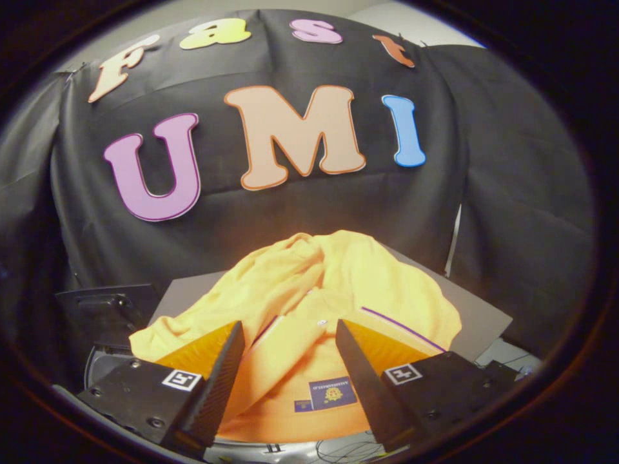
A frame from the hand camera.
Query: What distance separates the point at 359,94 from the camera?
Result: About 47 centimeters
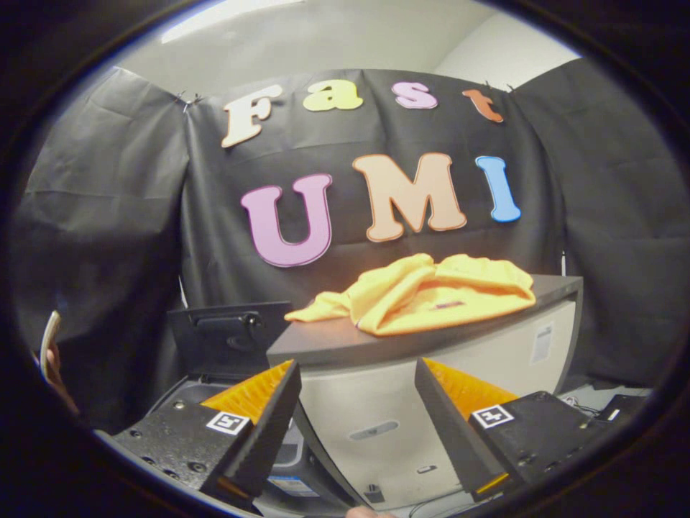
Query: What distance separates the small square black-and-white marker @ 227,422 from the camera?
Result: About 6 centimeters
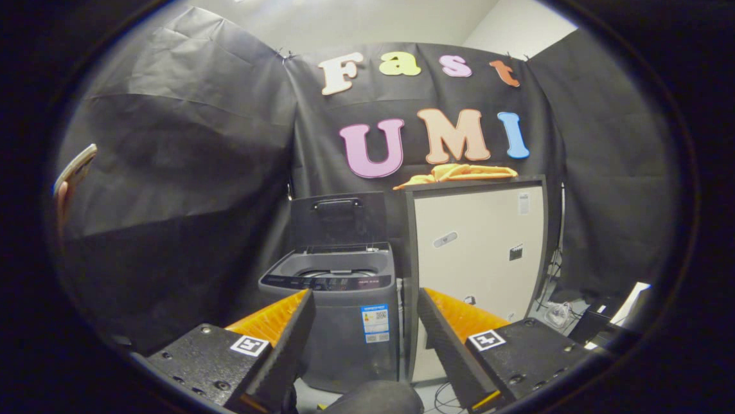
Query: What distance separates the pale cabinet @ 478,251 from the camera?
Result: About 39 centimeters
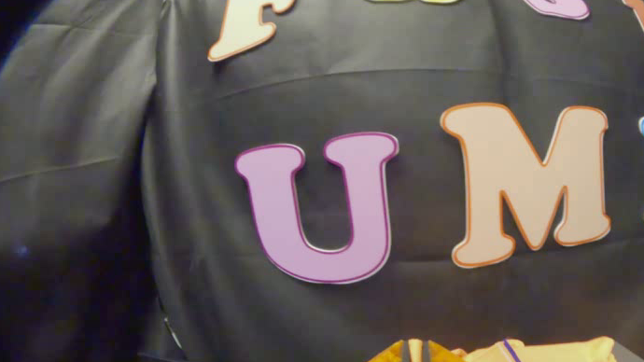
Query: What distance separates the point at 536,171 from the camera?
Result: About 41 centimeters
